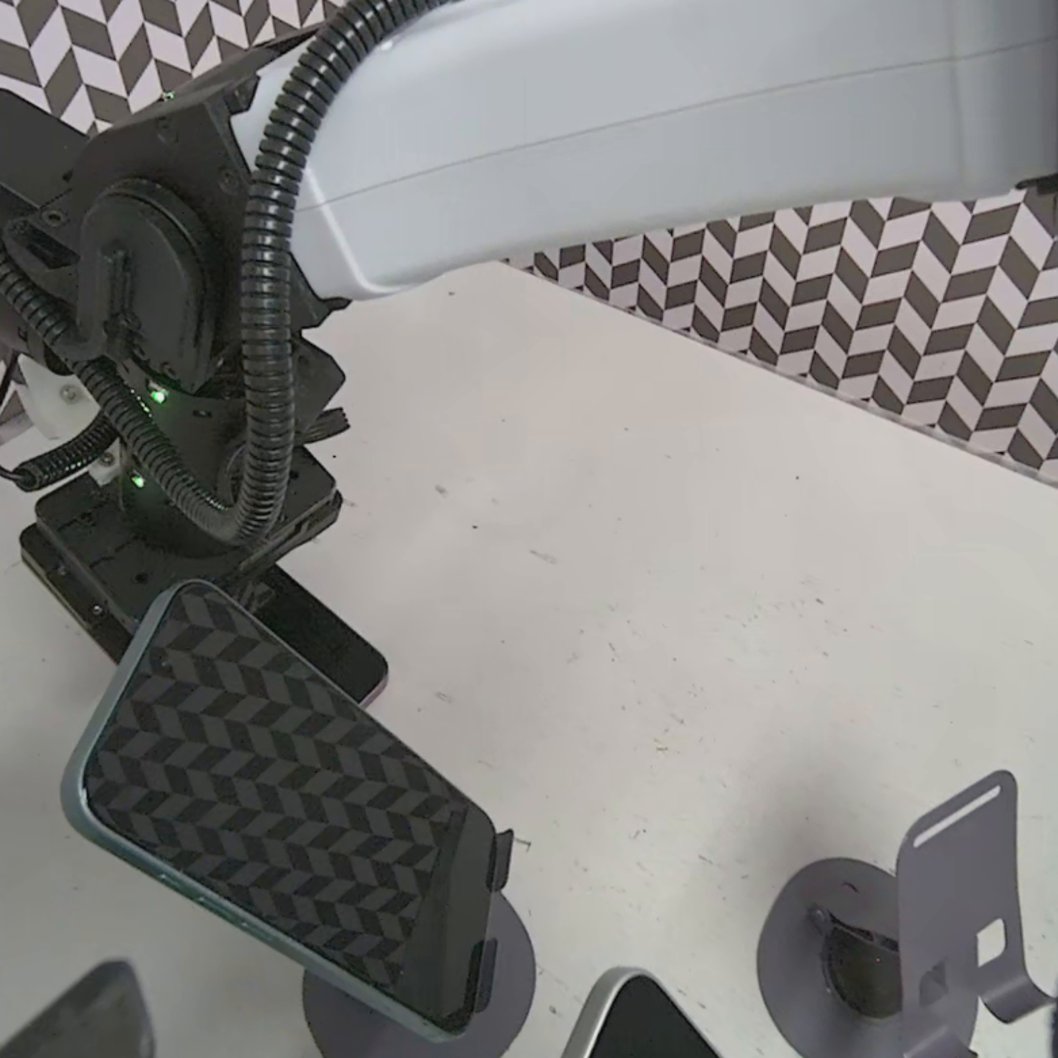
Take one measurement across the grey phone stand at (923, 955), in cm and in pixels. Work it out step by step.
Actual span ≈ 10.0 cm
Endpoints: (779, 1028), (1019, 907)
Span in pixels = sqrt((1019 - 779)^2 + (1028 - 907)^2) = 269 px
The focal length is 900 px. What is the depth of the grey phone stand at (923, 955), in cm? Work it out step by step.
Depth = focal length * actual span / span in pixels = 900 * 10.0 / 269 = 33.5 cm
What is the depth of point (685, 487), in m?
0.543
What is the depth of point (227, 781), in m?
0.240
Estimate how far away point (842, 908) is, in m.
0.375
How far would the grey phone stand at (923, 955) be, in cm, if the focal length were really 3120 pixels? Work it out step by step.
Depth = focal length * actual span / span in pixels = 3120 * 10.0 / 269 = 116.0 cm
